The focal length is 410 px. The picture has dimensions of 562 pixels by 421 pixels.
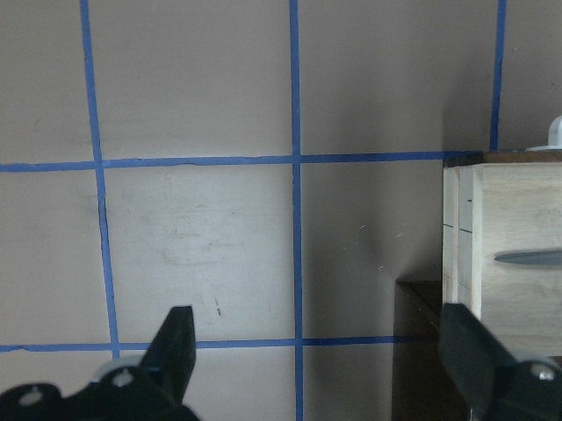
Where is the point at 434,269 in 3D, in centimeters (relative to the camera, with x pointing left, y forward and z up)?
(-18.7, 50.9, -7.5)

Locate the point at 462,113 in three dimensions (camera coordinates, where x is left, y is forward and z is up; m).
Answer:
(-0.217, 0.495, 0.117)

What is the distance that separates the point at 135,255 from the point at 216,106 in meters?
0.211

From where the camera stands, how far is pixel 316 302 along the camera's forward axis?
1.678ft

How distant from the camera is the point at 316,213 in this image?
1.652 feet

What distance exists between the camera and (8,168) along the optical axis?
1.634ft

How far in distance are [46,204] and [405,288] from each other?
1.503 ft

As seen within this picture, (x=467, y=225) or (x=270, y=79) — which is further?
(x=270, y=79)

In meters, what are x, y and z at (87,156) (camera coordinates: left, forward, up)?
(0.242, 0.497, 0.065)

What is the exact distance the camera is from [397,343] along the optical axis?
51.4 cm

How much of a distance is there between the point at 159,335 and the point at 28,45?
0.519 meters

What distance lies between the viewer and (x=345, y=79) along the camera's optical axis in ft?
1.615

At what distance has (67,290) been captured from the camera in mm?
510

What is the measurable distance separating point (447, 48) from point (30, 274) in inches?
23.07

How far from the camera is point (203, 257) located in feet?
1.666

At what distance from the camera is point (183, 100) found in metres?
0.495

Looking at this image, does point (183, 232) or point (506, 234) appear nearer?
point (506, 234)

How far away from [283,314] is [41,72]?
1.382 ft

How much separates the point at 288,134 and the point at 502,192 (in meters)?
0.243

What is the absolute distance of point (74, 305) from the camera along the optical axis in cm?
51.2

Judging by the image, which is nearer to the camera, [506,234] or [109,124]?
[506,234]
